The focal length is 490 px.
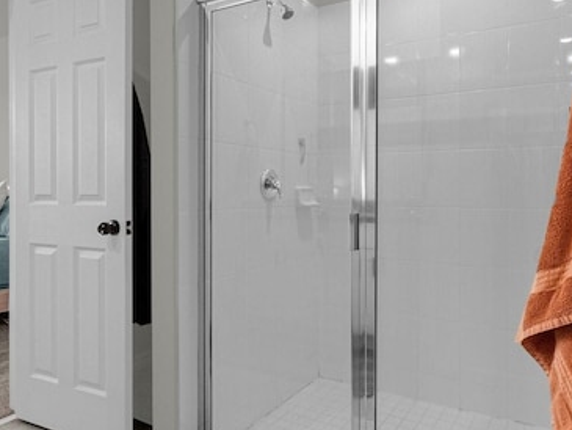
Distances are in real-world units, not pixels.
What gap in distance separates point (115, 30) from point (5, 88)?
4.22 metres

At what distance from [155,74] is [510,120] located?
1.53 meters

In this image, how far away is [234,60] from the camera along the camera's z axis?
2106mm

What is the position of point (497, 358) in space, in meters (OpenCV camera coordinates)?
(0.98, 0.66, 2.26)

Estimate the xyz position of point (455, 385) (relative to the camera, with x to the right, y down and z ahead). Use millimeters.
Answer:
(817, 813, 2365)

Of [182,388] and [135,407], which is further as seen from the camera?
[135,407]

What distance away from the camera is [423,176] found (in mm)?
2333

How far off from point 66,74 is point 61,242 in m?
0.71

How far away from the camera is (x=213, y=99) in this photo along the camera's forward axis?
6.75ft

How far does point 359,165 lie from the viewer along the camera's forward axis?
1.72 m

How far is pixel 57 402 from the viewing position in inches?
86.8

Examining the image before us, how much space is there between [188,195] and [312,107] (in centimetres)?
74

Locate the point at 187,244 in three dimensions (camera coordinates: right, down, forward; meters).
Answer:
(-0.40, 0.11, 2.03)

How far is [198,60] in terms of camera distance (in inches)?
80.2

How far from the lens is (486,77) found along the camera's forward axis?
2.17m

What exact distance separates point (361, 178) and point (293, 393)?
1.23 meters

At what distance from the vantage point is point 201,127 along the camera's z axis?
2057 mm

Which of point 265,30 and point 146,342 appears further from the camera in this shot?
point 146,342

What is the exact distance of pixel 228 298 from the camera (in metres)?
2.14

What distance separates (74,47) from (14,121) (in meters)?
0.49
